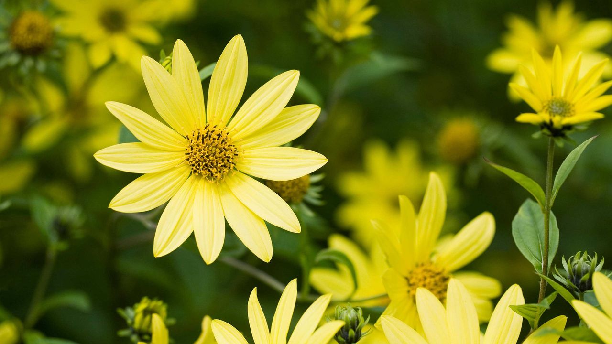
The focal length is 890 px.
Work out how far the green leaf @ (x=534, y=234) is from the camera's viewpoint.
Estimated at 11.1 inches.
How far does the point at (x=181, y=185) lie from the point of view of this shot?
Approximately 11.5 inches.
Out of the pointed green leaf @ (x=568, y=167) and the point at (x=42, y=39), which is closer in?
That's the pointed green leaf @ (x=568, y=167).
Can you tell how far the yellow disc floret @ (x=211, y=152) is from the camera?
Roughly 11.5 inches from the viewpoint.
